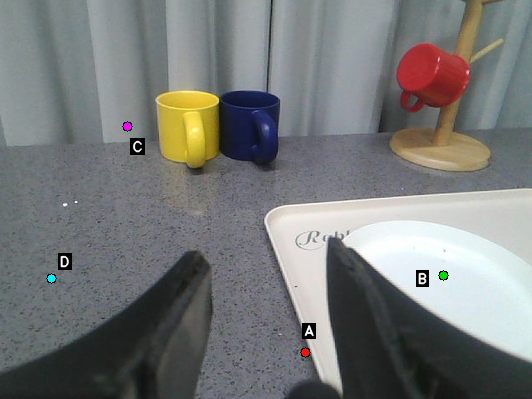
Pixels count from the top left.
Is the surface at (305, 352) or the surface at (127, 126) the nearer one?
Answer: surface at (305, 352)
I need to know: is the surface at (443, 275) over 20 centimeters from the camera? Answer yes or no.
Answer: Yes
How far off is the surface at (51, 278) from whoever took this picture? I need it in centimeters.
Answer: 37.6
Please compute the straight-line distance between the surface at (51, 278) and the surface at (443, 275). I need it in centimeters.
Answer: 35.9
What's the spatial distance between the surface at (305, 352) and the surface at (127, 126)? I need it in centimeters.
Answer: 46.6
